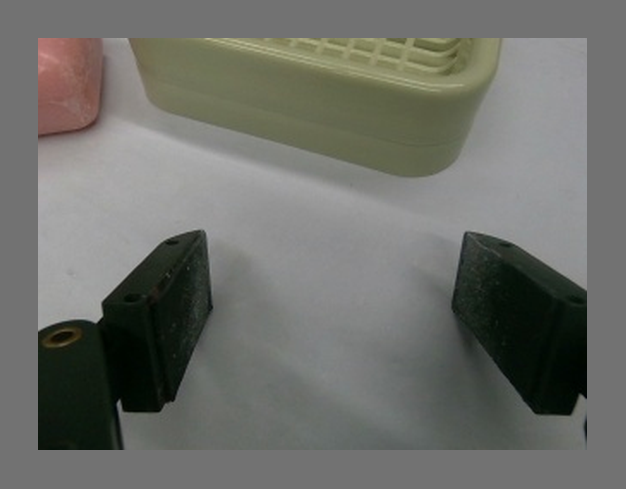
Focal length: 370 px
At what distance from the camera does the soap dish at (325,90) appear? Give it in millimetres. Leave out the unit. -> 109
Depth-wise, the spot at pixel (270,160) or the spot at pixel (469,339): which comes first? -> spot at pixel (469,339)
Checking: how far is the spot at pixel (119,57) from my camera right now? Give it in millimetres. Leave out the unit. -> 153
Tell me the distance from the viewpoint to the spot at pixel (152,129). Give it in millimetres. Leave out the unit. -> 134
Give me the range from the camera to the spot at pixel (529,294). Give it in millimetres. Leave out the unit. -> 69
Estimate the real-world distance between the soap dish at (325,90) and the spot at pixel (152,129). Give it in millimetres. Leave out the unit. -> 68
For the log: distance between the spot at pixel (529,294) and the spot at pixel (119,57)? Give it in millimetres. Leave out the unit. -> 171
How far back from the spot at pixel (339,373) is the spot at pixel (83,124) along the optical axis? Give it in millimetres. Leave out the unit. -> 31
